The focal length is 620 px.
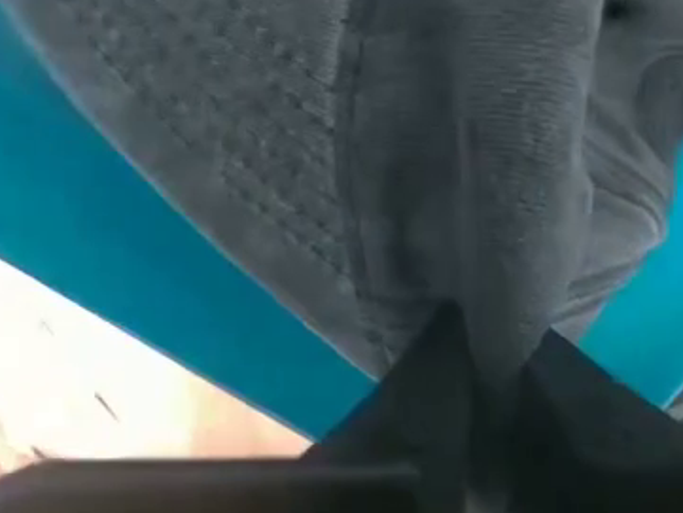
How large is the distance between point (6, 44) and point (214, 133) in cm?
7.9

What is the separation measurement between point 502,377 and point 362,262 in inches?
1.56

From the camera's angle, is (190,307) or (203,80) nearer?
(203,80)

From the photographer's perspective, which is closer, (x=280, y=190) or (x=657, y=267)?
(x=280, y=190)

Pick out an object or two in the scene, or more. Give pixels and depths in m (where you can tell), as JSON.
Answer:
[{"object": "grey hat", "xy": [447, 72]}, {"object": "blue tray", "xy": [48, 243], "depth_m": 0.132}]

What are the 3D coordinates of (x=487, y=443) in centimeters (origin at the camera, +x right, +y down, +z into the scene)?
(2.1, 2.7, 8.8)

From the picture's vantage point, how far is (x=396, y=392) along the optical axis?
0.072m

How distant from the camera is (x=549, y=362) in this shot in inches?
3.10

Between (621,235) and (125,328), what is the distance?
10.7cm

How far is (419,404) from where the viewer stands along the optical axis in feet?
0.225

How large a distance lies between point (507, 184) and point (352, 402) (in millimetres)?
86

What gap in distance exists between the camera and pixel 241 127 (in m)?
0.119

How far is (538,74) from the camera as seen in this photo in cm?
9.3

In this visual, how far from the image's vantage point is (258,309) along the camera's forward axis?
0.524 ft

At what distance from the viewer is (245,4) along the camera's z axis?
113 millimetres

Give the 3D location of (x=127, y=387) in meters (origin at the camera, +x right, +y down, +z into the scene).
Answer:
(-0.067, 0.041, 0.207)

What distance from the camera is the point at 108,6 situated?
0.379ft

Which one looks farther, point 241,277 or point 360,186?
point 241,277
